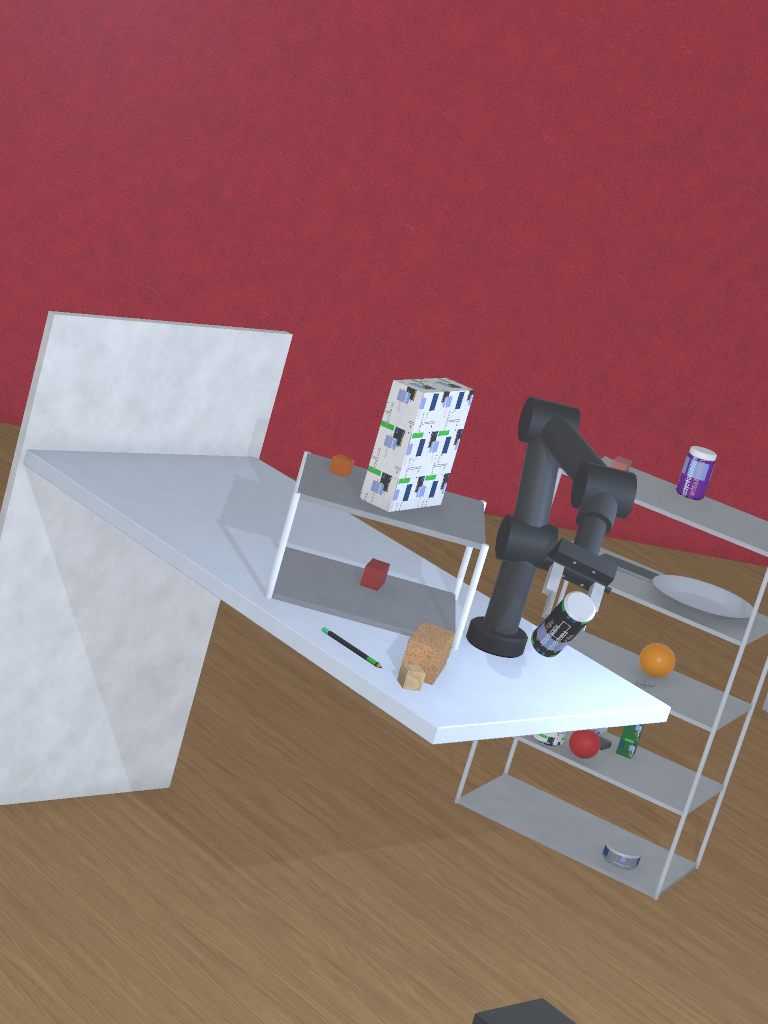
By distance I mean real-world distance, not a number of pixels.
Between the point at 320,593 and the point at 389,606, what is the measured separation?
12.6cm

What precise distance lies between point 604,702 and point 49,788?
4.482 feet

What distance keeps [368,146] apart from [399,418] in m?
3.506

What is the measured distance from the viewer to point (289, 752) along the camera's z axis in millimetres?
5049

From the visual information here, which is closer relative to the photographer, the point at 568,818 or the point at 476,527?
the point at 476,527

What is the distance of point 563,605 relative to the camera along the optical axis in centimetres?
332.6

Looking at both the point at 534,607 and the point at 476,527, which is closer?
the point at 476,527

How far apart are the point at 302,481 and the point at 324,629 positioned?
0.898 ft

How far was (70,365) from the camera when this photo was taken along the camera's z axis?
160.12 inches

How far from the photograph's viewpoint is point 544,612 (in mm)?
3380

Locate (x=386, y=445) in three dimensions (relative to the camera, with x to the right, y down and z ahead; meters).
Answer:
(0.004, -0.111, 3.633)

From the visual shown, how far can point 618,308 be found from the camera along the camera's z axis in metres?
7.399

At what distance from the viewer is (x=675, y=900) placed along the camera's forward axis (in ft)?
15.934

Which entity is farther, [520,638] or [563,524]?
[563,524]

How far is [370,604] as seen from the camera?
3.734 m

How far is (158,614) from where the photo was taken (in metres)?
4.464

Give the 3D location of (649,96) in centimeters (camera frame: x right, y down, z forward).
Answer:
(87.6, -137.1, 716.7)
